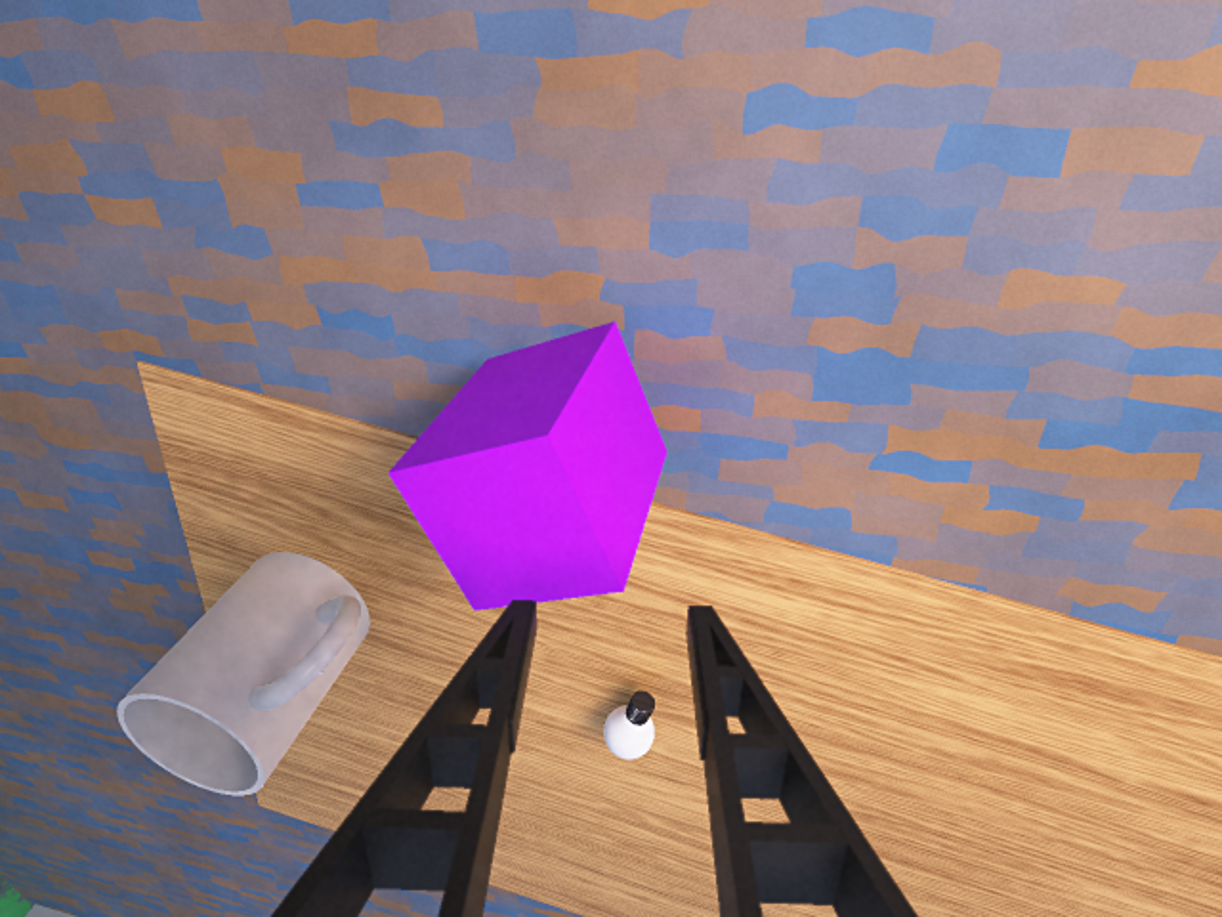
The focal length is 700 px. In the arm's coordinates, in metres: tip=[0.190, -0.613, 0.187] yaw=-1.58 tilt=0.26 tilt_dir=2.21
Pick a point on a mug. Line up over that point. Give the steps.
Mug: pixel (241, 673)
Spot straight below the gripper: (683, 390)
Offset right in the image ~ -0.168 m
Offset up in the image ~ -0.125 m
Image right, in the arm's axes = (cos(yaw), sin(yaw)) = (cos(-1.58), sin(-1.58)) = (-0.009, -1.000)
Image up, in the arm's axes = (-sin(yaw), cos(yaw)) = (1.000, -0.009)
Move = offset right * image right + offset up * image up = -0.168 * (-0.009, -1.000) + (-0.125) * (1.000, -0.009) = (-0.123, 0.169) m
New position = tip + move = (0.190, -0.613) + (-0.123, 0.169) = (0.067, -0.444) m
Distance to move = sqrt((-0.123)**2 + 0.169**2) = 0.209 m
Already lined up (within 0.02 m)? 0.209 >= 0.02, so no
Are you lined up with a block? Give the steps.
Block: pixel (539, 472)
Spot straight below the gripper: (683, 390)
Offset right in the image ~ -0.028 m
Offset up in the image ~ 0.012 m, ignoring height (the point only appears below the landing spot because of the viewpoint)
Image right, in the arm's axes = (cos(yaw), sin(yaw)) = (cos(-1.58), sin(-1.58)) = (-0.009, -1.000)
Image up, in the arm's axes = (-sin(yaw), cos(yaw)) = (1.000, -0.009)
Move = offset right * image right + offset up * image up = -0.028 * (-0.009, -1.000) + 0.012 * (1.000, -0.009) = (0.012, 0.028) m
New position = tip + move = (0.190, -0.613) + (0.012, 0.028) = (0.202, -0.585) m
Distance to move = sqrt(0.012**2 + 0.028**2) = 0.030 m
Lined up (within 0.02 m)? 0.030 >= 0.02, so no
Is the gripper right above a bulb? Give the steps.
Bulb: pixel (631, 726)
Spot straight below the gripper: (683, 390)
Offset right in the image ~ -0.007 m
Offset up in the image ~ -0.171 m
Image right, in the arm's axes = (cos(yaw), sin(yaw)) = (cos(-1.58), sin(-1.58)) = (-0.009, -1.000)
Image up, in the arm's axes = (-sin(yaw), cos(yaw)) = (1.000, -0.009)
Move = offset right * image right + offset up * image up = -0.007 * (-0.009, -1.000) + (-0.171) * (1.000, -0.009) = (-0.171, 0.009) m
New position = tip + move = (0.190, -0.613) + (-0.171, 0.009) = (0.019, -0.604) m
Distance to move = sqrt((-0.171)**2 + 0.009**2) = 0.171 m
Lined up (within 0.02 m)? 0.171 >= 0.02, so no
